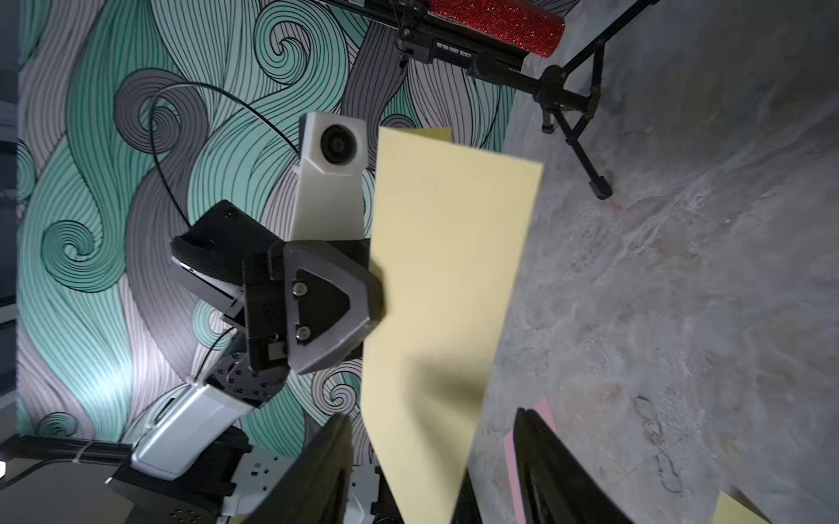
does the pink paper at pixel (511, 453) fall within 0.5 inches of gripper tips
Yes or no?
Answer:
no
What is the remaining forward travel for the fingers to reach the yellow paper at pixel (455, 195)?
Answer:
approx. 0.3 inches
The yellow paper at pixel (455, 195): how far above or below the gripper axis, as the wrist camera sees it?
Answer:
up: 2.7 inches
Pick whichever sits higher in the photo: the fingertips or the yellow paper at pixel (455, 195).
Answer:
the yellow paper at pixel (455, 195)
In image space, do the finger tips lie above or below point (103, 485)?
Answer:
above
